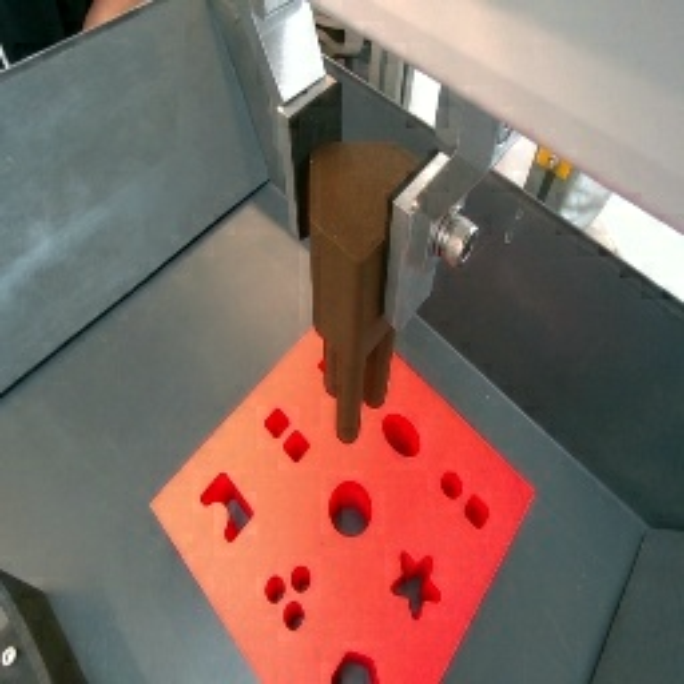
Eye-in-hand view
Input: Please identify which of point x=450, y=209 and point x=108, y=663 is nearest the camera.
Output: That would be point x=450, y=209.
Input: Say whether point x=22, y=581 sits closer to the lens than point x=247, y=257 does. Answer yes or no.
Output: yes
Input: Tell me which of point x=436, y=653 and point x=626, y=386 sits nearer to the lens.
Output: That would be point x=436, y=653.
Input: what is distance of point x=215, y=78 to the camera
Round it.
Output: Depth: 52 cm.
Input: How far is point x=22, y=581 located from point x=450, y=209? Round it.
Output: About 39 cm, straight-line.
